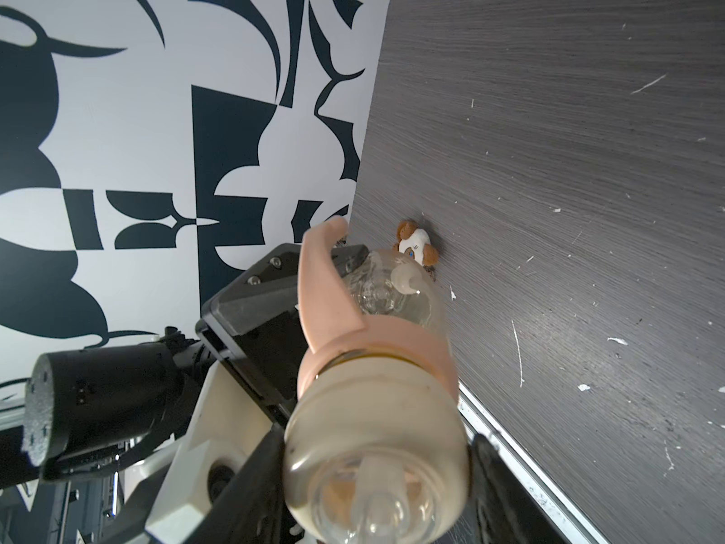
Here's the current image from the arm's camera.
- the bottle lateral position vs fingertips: Left by 0.003 metres.
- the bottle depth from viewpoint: 0.080 metres.
